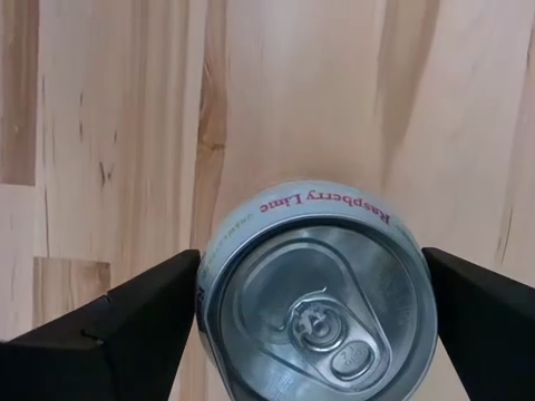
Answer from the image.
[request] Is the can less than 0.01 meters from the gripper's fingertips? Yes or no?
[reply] no
